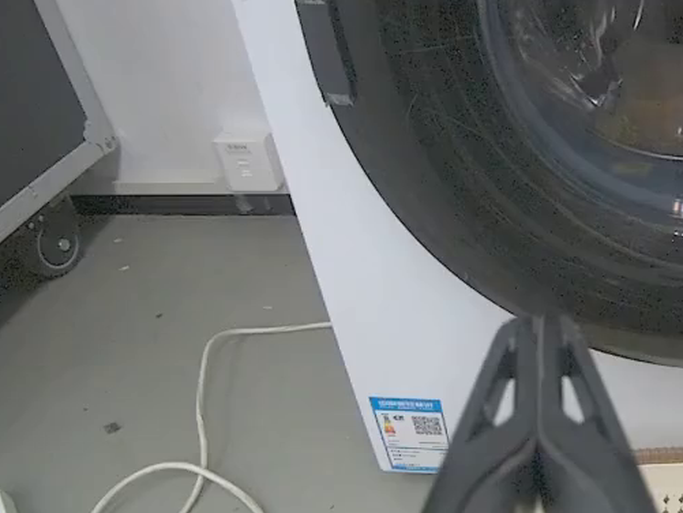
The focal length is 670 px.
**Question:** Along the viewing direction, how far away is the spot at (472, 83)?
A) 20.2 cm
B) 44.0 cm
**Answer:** B)

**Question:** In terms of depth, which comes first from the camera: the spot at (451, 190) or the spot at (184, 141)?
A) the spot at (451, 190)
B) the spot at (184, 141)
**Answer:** A)

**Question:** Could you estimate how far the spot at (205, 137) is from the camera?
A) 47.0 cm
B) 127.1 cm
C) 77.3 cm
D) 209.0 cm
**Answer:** B)

